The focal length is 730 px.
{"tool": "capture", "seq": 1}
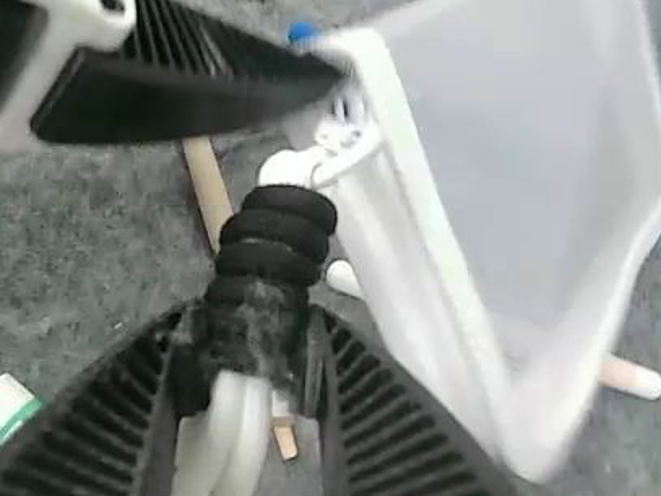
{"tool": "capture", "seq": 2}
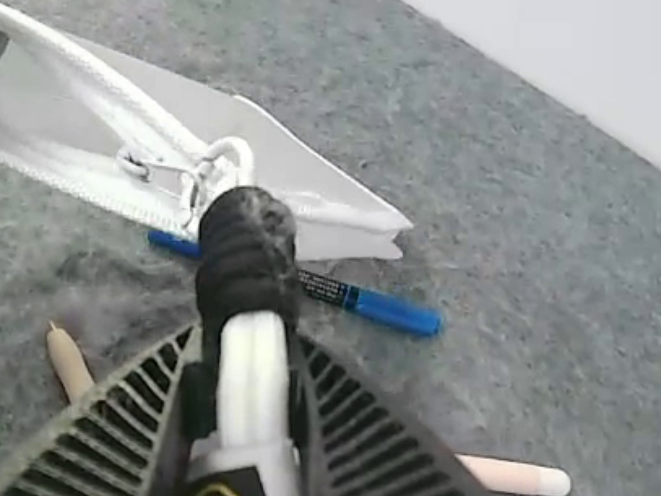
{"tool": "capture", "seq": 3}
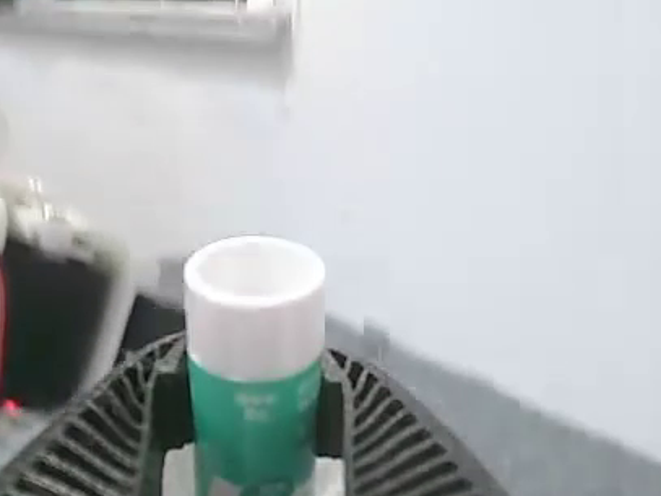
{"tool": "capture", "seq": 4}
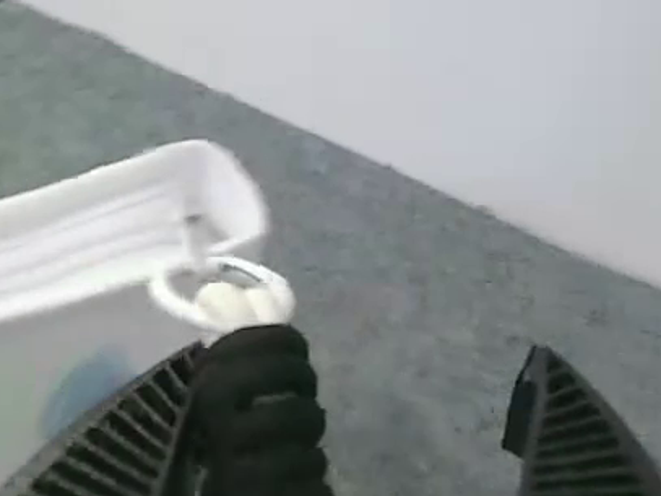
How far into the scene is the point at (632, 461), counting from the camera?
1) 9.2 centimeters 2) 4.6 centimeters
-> 1
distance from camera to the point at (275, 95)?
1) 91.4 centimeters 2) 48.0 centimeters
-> 2
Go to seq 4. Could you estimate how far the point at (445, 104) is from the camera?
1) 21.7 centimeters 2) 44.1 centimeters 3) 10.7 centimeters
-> 2
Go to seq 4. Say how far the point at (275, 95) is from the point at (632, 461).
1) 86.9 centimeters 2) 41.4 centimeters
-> 2
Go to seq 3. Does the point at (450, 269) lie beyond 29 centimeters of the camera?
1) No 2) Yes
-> 2
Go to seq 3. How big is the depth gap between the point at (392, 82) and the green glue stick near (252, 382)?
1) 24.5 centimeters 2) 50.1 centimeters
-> 2
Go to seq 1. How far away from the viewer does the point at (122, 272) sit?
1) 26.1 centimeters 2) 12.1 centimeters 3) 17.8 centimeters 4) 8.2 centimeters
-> 1
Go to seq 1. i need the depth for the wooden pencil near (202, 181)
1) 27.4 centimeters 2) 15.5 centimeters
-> 1
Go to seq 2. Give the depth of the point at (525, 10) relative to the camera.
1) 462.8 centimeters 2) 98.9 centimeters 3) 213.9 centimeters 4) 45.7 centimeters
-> 4
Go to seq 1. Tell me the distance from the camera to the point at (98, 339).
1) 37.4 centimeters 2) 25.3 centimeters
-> 2
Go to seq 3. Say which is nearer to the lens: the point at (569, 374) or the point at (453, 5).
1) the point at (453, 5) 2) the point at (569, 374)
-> 2
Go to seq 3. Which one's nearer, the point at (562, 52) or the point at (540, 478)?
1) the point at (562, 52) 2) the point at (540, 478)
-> 2
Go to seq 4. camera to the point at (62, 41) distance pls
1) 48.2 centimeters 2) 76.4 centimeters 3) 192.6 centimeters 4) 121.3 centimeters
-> 1
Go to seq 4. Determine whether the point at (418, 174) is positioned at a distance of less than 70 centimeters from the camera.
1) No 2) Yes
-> 2
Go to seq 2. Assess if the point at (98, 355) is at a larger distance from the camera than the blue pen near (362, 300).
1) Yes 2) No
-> 2
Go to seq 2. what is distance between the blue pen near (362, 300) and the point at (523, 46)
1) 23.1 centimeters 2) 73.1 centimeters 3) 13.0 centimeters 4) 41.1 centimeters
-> 1
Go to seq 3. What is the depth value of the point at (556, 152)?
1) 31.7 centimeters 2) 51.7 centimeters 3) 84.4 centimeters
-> 2
